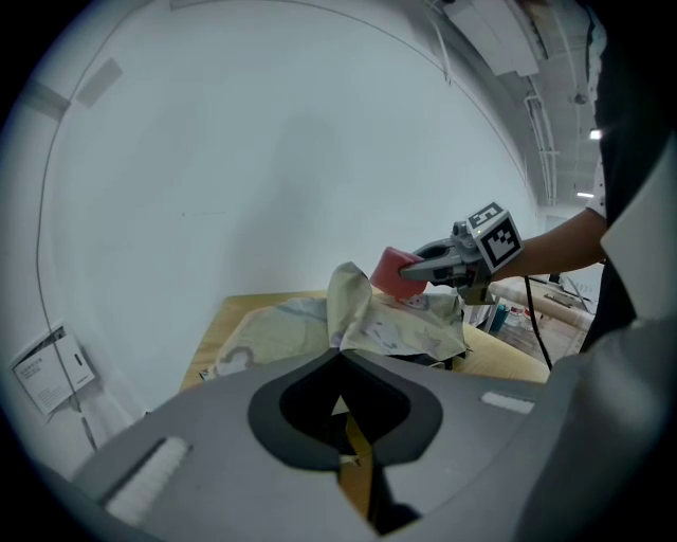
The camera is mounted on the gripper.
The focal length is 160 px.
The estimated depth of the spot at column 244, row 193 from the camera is 39.0 cm.
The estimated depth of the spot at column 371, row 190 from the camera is 53.7 cm.
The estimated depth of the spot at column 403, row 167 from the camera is 56.5 cm.
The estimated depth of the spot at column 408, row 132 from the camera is 53.4 cm.
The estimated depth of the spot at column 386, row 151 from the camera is 52.1 cm.
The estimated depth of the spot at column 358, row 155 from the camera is 48.5 cm.
